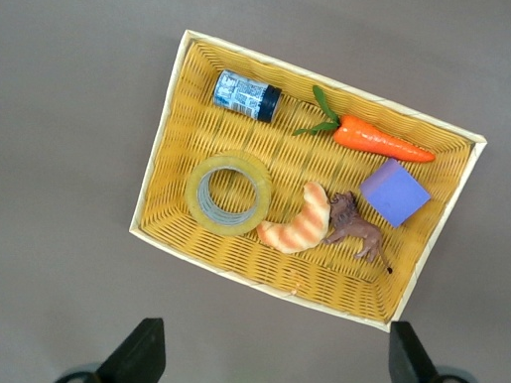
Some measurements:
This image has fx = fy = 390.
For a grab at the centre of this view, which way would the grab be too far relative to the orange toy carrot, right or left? Left.
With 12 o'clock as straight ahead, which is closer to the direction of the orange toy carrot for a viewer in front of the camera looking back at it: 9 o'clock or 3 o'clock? 9 o'clock.
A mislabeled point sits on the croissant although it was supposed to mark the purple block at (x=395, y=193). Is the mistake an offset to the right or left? Left.
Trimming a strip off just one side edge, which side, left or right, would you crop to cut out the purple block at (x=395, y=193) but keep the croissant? Right.
